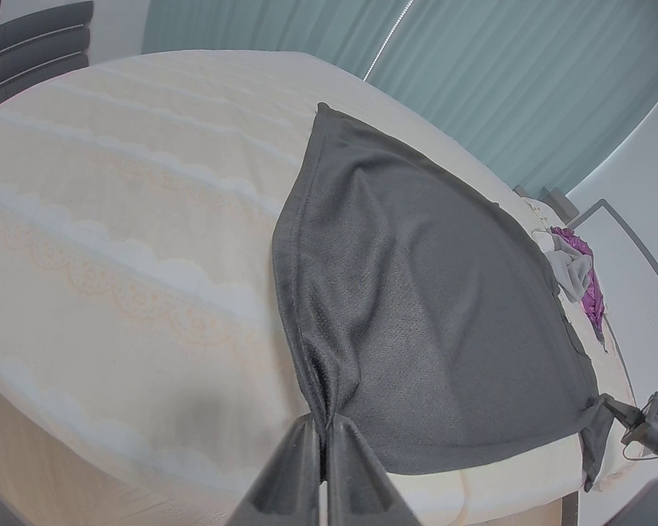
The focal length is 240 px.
Q1. Tell me how far into the scene the surface at x=311, y=140 sits, measured from the camera. In m, please. Just the number.
A1. 0.253

Q2. Which of these two is further from the camera: the surface at x=177, y=440, the surface at x=142, y=202?
A2. surface at x=142, y=202

Q3. Compute the norm of the vector from the surface at x=358, y=215 to the surface at x=142, y=202. In m, please. Just the number.
A3. 0.147

Q4. Does the surface at x=319, y=261 appear deeper in the image than the surface at x=302, y=154? Answer yes or no.
A4. No.

Q5. What distance separates the surface at x=248, y=143 from the camera? In m, please. Just the number.
A5. 0.203

Q6. Tell me the distance from the viewpoint to the surface at x=358, y=215. In m, please. Just the number.
A6. 0.188

